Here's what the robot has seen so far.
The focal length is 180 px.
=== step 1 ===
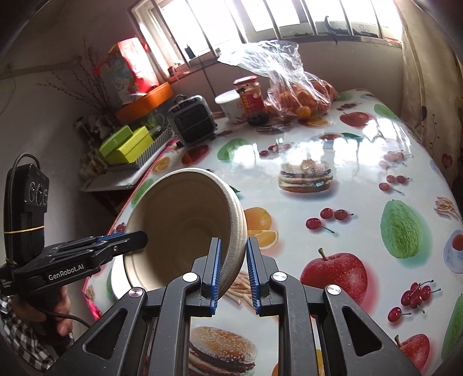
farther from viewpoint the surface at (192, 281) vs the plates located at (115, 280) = the plates located at (115, 280)
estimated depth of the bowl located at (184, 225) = 194 millimeters
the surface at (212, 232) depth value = 180 millimeters
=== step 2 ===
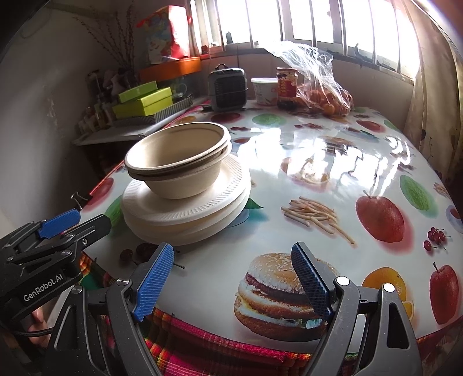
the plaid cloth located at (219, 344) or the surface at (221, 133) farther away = the surface at (221, 133)
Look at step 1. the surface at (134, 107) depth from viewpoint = 633 millimeters
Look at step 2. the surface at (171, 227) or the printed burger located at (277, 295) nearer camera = the printed burger located at (277, 295)
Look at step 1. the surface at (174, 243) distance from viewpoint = 189 millimeters
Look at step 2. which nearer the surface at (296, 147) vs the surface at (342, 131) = the surface at (296, 147)
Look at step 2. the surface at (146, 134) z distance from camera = 510 millimeters
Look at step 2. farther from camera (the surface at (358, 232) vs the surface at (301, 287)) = the surface at (358, 232)
